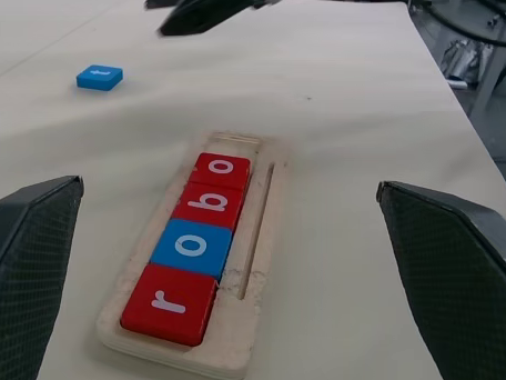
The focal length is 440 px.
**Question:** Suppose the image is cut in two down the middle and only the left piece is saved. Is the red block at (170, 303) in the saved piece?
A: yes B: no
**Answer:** A

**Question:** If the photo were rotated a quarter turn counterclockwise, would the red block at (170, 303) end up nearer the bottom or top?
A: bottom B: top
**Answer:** A

